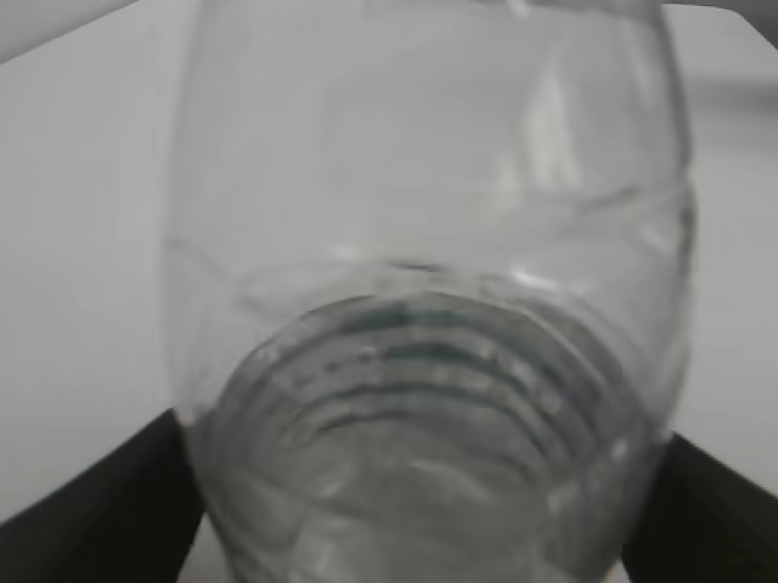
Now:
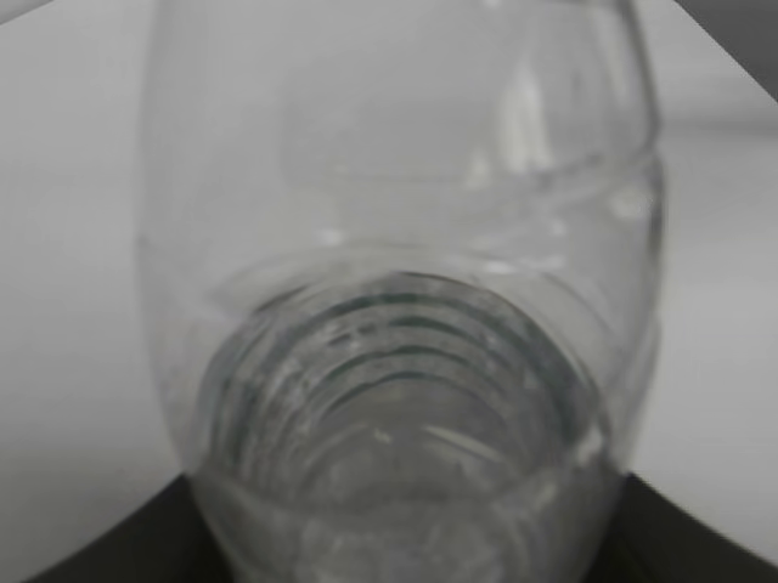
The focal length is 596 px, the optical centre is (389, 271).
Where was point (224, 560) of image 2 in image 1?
on the gripper
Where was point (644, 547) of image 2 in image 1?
on the gripper
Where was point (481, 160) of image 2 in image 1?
[539, 173]
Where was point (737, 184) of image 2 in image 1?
out of view
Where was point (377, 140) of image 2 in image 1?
[434, 149]
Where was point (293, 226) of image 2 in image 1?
[350, 232]
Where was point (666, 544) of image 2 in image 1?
on the gripper
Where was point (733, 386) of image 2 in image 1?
out of view
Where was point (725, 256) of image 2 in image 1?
out of view
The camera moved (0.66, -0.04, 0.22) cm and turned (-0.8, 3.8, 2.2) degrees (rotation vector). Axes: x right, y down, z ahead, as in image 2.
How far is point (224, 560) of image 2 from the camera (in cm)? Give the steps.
Match in image 1: it moves with the camera, so can't triangulate
Depth by eye ≈ 8.4 cm
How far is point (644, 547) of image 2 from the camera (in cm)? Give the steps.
Match in image 1: it moves with the camera, so can't triangulate
Depth by eye ≈ 7.2 cm
